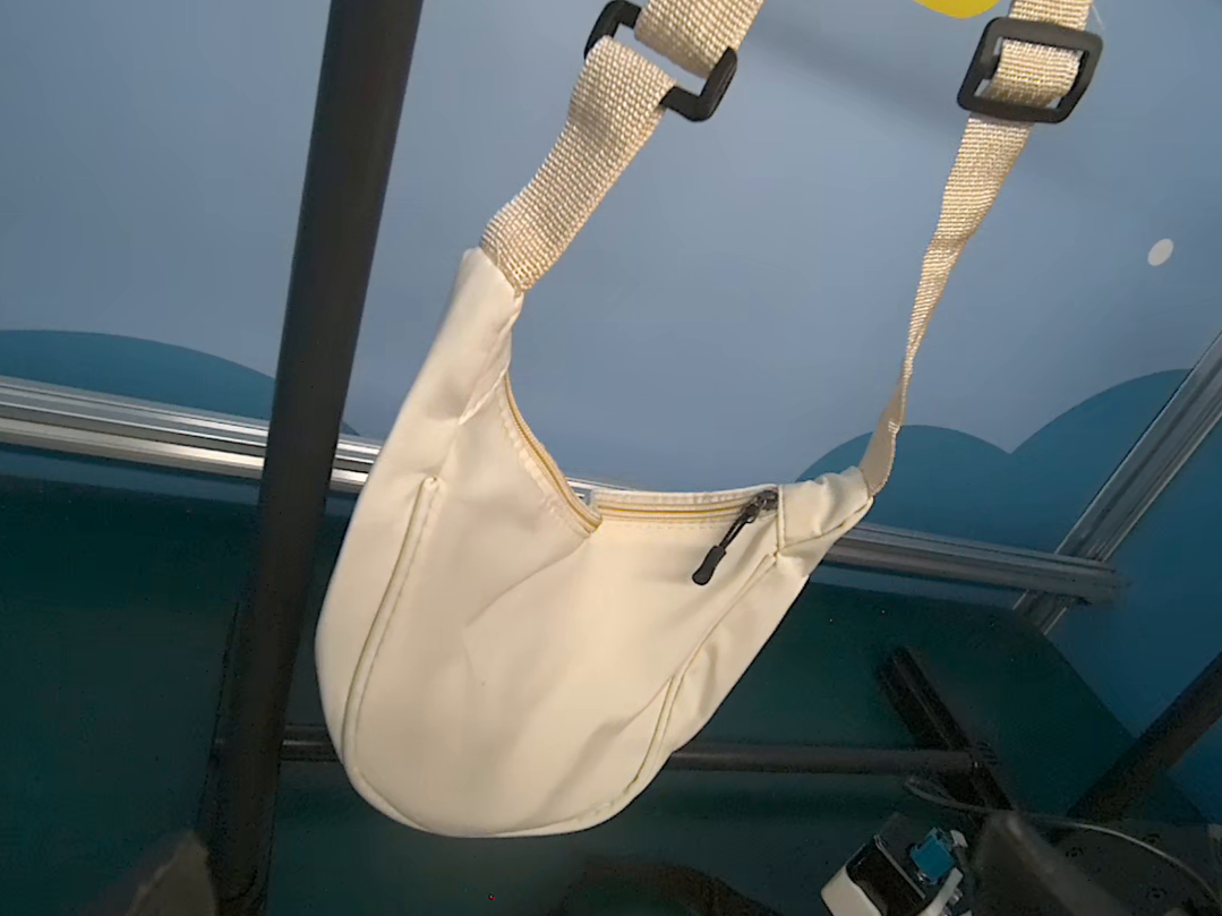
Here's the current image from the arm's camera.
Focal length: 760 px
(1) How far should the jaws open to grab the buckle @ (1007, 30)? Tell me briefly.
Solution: roughly 34 mm
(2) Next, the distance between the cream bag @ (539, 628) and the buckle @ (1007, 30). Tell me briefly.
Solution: Just about 244 mm.
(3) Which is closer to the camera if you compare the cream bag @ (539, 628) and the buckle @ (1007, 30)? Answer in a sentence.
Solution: The buckle is closer.
